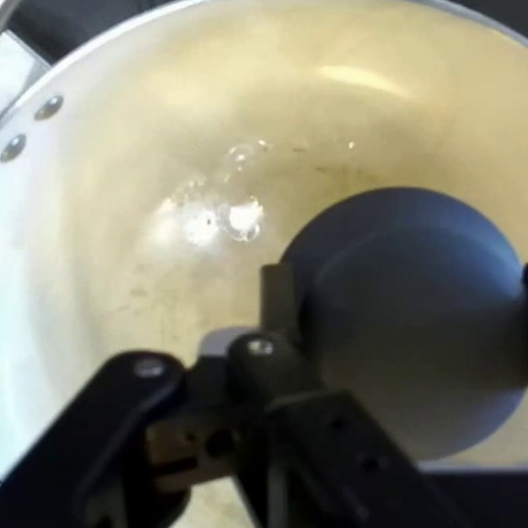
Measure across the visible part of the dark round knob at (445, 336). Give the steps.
Physical span ≈ 5.9 cm
Edges: (306, 227), (522, 396)
Apparent span = √((522 - 306)² + (396 - 227)²) = 274 px
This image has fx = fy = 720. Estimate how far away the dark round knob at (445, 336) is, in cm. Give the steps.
Distance = focal length × physical span / apparent span = 720 × 5.9 / 274 = 15.5 cm
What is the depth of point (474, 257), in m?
0.15
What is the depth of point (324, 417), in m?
0.10
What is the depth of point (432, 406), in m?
0.15
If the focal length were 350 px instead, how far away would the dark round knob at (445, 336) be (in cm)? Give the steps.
Distance = focal length × physical span / apparent span = 350 × 5.9 / 274 = 7.5 cm
